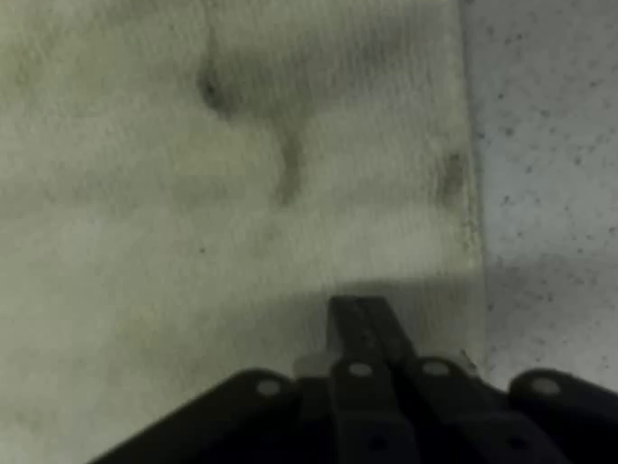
[INFO] closer to camera (the cloth seen at (x=59, y=156) vs the spot at pixel (x=535, y=444)): spot at pixel (x=535, y=444)
[INFO] the spot at pixel (x=284, y=305) z-depth (cm): 19
[INFO] the spot at pixel (x=66, y=439) z-depth (cm): 20
[INFO] est. distance the spot at pixel (x=66, y=439) to the cloth seen at (x=59, y=156) (cm): 9
[INFO] distance from the spot at pixel (x=590, y=26) to the spot at pixel (x=168, y=380) (cm): 15
[INFO] closest to lens, the spot at pixel (x=603, y=256) or the spot at pixel (x=590, y=26): spot at pixel (x=590, y=26)
[INFO] the spot at pixel (x=392, y=403) camera distance (cm): 12
